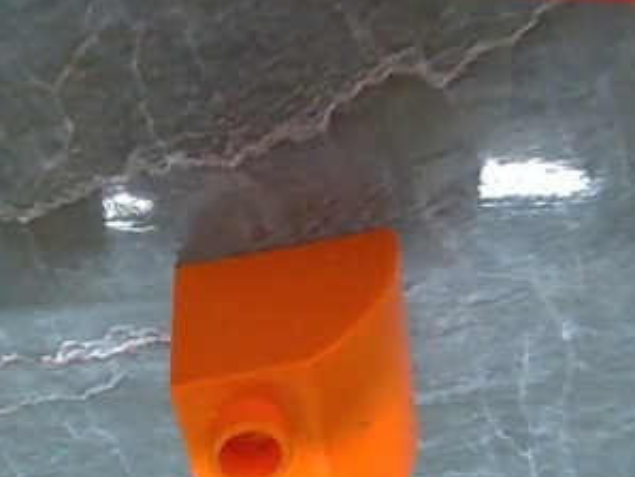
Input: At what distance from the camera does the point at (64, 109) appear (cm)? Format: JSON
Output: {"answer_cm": 10.6}
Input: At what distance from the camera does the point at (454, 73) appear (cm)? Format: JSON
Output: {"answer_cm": 11.0}
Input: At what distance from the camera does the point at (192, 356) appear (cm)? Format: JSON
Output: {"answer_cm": 9.8}
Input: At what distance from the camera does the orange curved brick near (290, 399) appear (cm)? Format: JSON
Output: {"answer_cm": 9.5}
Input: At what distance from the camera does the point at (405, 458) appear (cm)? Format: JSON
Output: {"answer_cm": 11.7}
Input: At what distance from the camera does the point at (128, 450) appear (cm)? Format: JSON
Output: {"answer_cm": 13.1}
